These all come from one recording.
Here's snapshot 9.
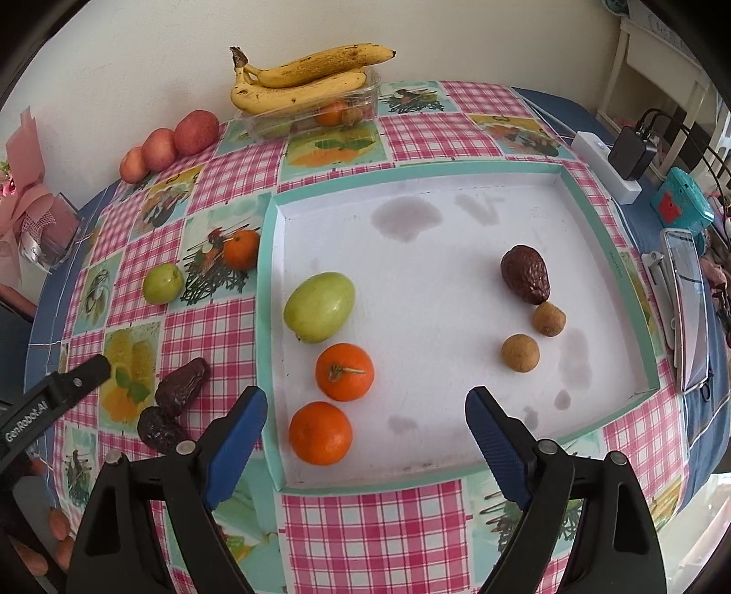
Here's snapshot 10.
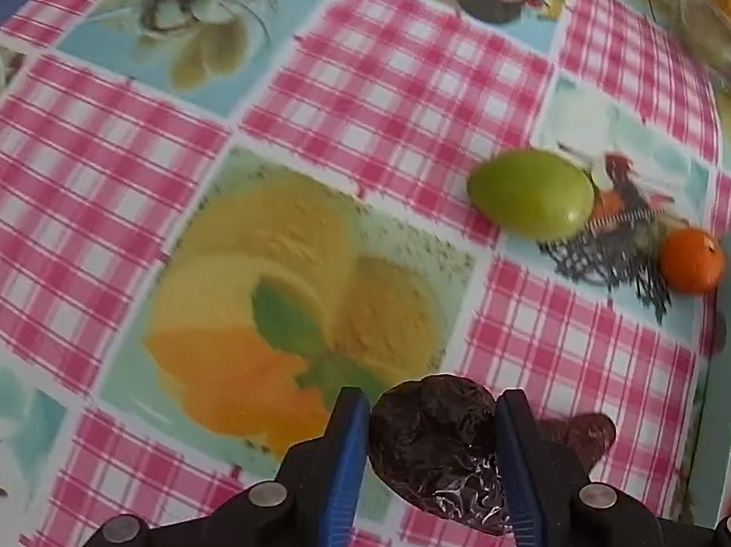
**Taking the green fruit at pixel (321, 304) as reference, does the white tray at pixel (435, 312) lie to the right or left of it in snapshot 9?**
right

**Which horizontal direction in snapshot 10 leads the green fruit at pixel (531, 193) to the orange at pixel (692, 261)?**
right

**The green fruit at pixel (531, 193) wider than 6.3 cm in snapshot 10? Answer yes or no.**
no

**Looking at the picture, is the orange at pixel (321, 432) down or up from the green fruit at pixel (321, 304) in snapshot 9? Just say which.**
down

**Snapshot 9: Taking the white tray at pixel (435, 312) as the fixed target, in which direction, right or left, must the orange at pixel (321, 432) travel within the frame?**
right

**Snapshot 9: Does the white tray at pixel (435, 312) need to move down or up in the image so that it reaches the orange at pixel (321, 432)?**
down

